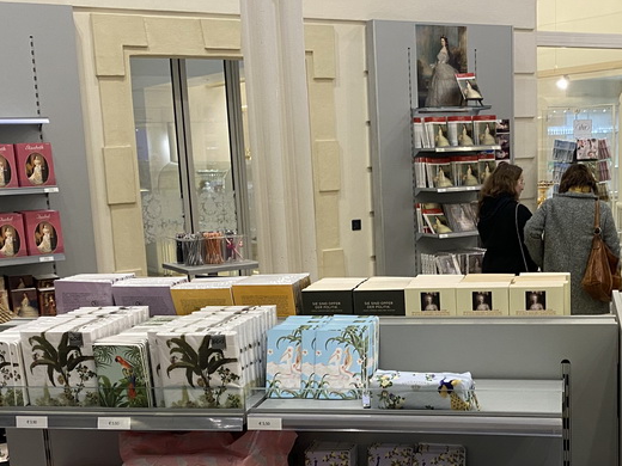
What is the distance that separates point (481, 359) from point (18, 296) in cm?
350

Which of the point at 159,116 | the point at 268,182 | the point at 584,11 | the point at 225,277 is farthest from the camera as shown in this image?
the point at 584,11

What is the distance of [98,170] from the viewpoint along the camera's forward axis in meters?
5.80

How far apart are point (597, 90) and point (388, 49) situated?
9.89 ft

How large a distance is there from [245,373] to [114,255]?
12.5ft

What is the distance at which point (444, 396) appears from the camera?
2.10m

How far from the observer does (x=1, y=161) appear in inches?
206

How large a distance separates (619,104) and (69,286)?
7.34 metres

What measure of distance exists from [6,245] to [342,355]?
11.5ft

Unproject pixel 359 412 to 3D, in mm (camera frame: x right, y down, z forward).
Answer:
(121, 453, 2147)

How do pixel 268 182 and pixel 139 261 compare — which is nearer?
pixel 268 182

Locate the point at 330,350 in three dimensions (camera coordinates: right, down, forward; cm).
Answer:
(5, 32, 231)

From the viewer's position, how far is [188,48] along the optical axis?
19.7ft

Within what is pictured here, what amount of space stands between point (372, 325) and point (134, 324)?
716 mm

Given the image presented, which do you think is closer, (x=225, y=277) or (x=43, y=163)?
(x=225, y=277)

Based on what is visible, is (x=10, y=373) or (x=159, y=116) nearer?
(x=10, y=373)

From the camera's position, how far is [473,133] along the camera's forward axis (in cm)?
664

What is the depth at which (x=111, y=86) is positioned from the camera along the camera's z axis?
5798 millimetres

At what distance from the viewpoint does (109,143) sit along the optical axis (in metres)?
5.82

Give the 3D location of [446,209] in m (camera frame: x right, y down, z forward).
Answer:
(1.07, -0.18, 6.77)

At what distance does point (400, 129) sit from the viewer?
6.77 metres

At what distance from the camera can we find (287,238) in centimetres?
402

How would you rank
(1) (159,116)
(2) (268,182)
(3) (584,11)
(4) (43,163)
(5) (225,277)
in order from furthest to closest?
(3) (584,11) > (1) (159,116) > (4) (43,163) > (2) (268,182) > (5) (225,277)
